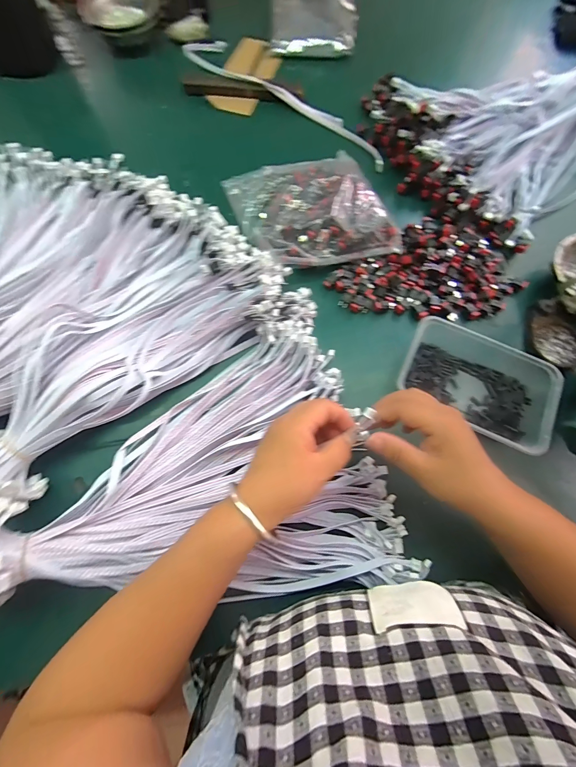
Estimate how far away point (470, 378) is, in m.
0.345
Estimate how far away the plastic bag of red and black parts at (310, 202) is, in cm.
43.5
